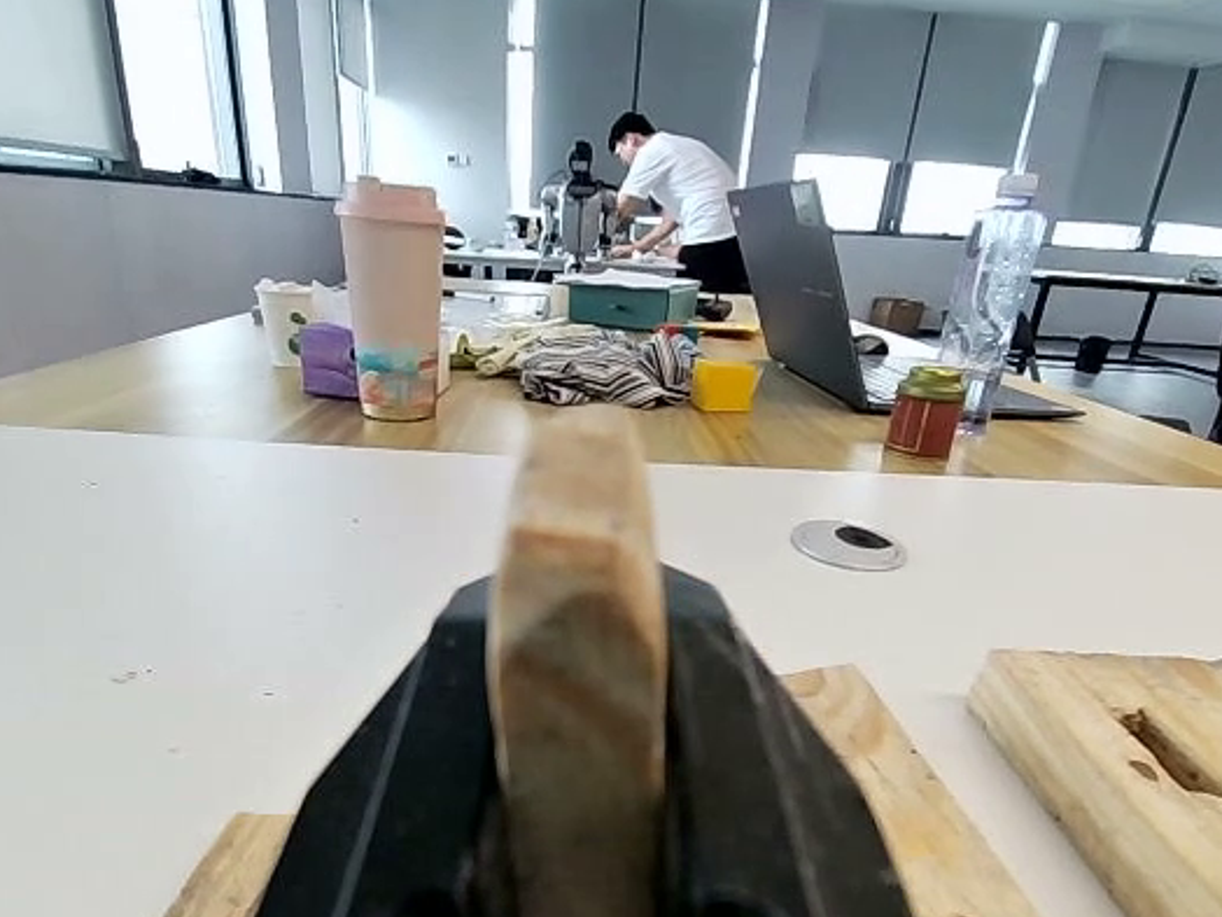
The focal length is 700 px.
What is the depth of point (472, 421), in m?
0.563
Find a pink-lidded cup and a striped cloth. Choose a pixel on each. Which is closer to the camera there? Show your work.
Pink-lidded cup: at (390, 220), depth ~ 50.4 cm
Striped cloth: at (577, 367), depth ~ 64.0 cm
Depths: 50.4 < 64.0
Answer: pink-lidded cup
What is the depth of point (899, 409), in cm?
55.0
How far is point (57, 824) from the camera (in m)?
0.167
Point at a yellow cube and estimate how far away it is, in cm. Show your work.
Location: (721, 383)
Opposite edges: (692, 383), (755, 389)
Size in pixels = sqrt((755 - 692)**2 + (389 - 383)**2) = 63 px
True size ~ 5.6 cm
Distance from the camera = focal length * true size / size in pixels = 700 * 5.6 / 63 = 62.2 cm
